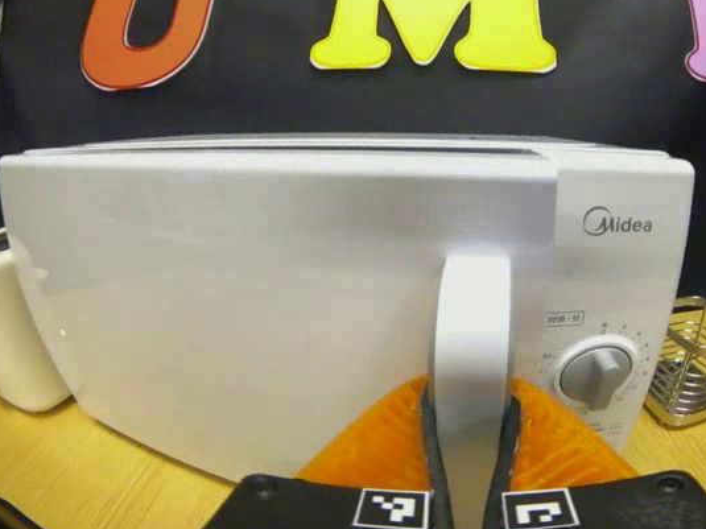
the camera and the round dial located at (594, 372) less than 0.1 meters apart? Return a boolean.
False
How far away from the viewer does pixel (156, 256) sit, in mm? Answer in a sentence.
In this image, the depth of pixel (156, 256) is roughly 167 millimeters.
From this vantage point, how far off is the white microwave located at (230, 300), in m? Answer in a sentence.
The white microwave located at (230, 300) lies at roughly 0.163 meters from the camera.
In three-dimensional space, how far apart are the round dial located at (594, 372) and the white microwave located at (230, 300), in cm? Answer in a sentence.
Going straight from the round dial located at (594, 372) to the white microwave located at (230, 300) covers 16.2 centimeters.
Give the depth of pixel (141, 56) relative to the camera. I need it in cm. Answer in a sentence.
Pixel (141, 56) has a depth from the camera of 53.6 centimeters.
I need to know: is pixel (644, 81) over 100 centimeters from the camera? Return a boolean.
False
